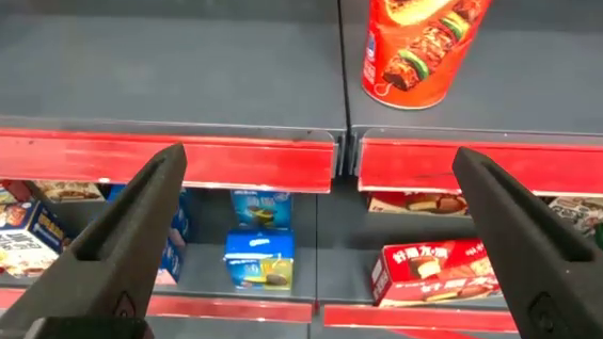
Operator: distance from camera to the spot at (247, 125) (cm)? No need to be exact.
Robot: roughly 25 cm
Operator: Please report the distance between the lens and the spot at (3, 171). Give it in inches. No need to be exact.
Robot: roughly 10 in
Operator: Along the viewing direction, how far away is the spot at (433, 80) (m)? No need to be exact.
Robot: roughly 0.23 m
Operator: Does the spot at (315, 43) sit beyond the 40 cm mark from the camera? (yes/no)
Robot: no
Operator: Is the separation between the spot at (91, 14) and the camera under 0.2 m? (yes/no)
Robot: no
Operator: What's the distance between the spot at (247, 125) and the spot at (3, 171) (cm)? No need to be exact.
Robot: roughly 19 cm
